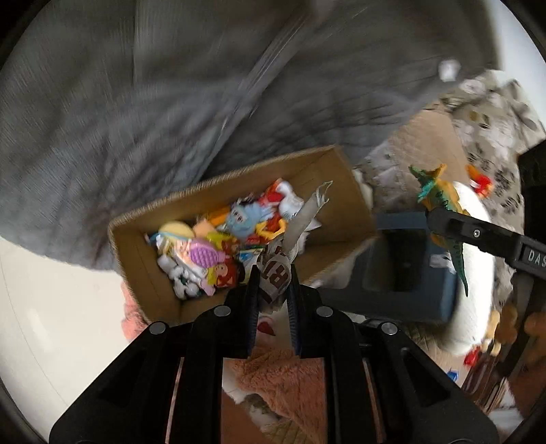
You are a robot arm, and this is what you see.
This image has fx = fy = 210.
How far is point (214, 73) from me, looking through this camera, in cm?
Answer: 10.1 cm
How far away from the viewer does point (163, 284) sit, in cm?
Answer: 34.8 cm
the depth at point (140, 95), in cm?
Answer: 8.8 cm
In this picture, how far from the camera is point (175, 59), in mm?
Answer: 76 mm
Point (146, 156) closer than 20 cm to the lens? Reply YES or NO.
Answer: YES
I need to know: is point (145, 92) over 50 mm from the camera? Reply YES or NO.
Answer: YES
